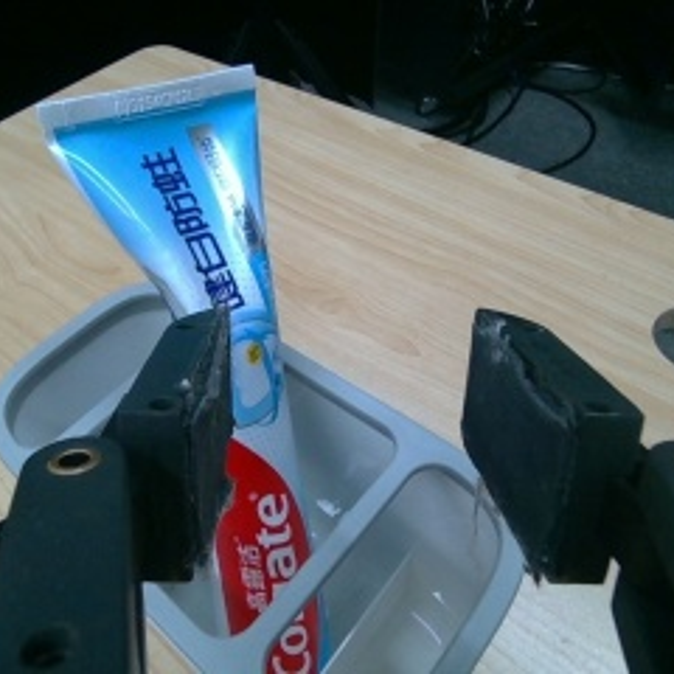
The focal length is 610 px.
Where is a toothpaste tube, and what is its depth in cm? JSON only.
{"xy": [153, 147], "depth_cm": 14.3}
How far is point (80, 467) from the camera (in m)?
0.068
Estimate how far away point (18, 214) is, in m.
0.435
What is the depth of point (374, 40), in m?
1.592
